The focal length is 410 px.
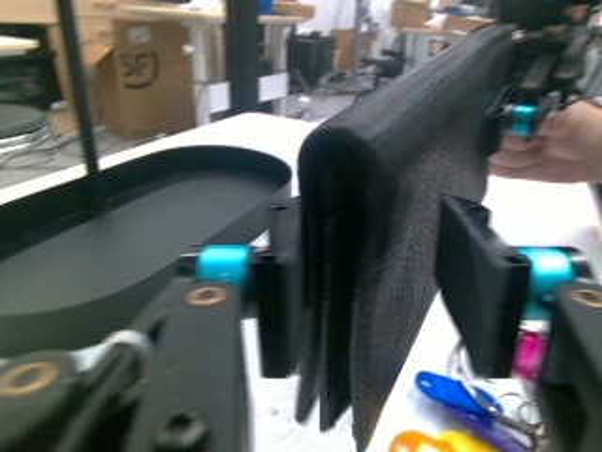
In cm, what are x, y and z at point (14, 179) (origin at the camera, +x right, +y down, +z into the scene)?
(-123.8, -20.0, 188.3)

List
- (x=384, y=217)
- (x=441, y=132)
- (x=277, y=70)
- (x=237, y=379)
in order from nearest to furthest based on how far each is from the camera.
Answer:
(x=237, y=379) → (x=384, y=217) → (x=441, y=132) → (x=277, y=70)

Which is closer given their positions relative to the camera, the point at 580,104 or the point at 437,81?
the point at 437,81

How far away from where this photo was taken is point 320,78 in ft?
12.689

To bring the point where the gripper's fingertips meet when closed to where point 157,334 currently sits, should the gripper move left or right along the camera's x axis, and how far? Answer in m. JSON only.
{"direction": "left", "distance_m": 0.044}

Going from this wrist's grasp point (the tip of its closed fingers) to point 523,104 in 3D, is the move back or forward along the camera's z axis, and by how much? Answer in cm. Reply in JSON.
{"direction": "forward", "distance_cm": 10.7}

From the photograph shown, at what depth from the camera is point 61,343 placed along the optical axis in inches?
9.04

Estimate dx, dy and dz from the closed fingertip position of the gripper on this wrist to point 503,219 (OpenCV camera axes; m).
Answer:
(0.184, -0.014, 0.283)

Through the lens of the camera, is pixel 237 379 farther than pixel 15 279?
No

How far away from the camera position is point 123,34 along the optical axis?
88.55 inches

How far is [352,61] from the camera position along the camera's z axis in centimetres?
409.8

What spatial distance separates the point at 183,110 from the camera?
263.5cm

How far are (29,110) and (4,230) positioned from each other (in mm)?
967

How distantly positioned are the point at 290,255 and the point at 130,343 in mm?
32

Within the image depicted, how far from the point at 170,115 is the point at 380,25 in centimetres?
243.5

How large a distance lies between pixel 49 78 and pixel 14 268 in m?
2.673

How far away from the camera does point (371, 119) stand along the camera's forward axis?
80 millimetres

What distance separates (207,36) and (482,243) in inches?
93.27

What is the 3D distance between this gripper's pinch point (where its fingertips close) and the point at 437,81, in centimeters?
5.3

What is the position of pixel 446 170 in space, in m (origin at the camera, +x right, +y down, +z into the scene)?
(0.046, -0.017, 0.124)

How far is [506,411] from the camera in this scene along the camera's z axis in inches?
7.83

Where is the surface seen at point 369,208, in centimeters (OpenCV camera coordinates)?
(1.3, -0.3, 7.5)

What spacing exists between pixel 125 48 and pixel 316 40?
199.1cm

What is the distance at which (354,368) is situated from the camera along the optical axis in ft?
0.279

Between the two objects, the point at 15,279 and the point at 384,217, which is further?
the point at 15,279

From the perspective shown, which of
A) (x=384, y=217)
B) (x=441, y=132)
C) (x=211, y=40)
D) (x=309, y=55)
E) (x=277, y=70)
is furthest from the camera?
(x=309, y=55)

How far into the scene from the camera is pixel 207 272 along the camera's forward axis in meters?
0.087
